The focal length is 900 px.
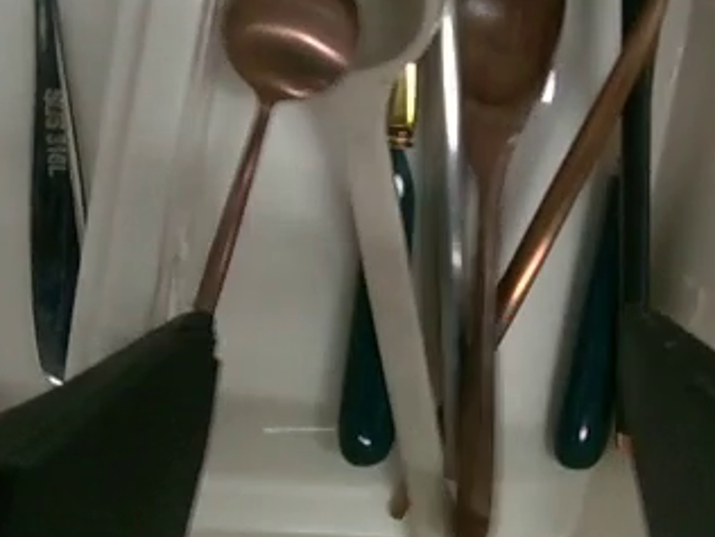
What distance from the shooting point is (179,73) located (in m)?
0.132

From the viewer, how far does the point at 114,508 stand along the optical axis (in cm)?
11.0

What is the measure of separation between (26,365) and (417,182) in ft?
0.351

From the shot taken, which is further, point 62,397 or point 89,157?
point 89,157

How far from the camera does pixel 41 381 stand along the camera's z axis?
0.233 metres

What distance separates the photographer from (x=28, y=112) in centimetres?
21.8

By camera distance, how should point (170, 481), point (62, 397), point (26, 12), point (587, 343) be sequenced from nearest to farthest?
point (62, 397)
point (170, 481)
point (26, 12)
point (587, 343)

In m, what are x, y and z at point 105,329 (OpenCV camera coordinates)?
(-0.037, 0.009, 0.139)

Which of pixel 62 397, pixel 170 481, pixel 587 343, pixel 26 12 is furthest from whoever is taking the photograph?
pixel 587 343

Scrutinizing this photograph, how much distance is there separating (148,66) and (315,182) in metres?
0.099

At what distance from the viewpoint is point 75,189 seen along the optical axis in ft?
0.723

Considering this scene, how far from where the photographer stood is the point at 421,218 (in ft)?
0.733

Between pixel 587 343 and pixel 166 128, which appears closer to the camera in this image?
pixel 166 128

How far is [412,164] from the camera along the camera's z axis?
0.734ft

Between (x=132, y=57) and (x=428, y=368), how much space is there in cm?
12.3

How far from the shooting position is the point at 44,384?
0.233 meters

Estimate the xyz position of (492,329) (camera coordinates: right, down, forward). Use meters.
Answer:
(0.033, 0.015, 0.220)

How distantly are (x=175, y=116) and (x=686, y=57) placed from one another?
0.155m

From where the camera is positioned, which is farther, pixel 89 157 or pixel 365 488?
pixel 365 488

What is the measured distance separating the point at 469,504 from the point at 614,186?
0.292 ft

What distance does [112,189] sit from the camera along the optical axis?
0.447 feet

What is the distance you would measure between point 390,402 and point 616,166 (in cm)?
8.5

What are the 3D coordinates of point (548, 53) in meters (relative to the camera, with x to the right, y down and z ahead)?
(0.047, -0.053, 0.214)
